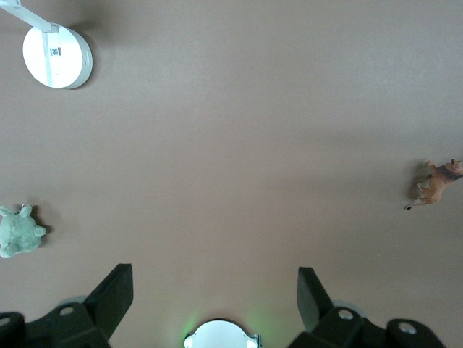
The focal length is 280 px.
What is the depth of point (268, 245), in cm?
65.1
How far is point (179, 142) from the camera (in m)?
0.598
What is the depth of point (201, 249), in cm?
66.3
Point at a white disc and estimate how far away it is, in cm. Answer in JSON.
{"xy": [58, 59], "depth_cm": 54.0}
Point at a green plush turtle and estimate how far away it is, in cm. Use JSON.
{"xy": [19, 232], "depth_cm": 62.8}
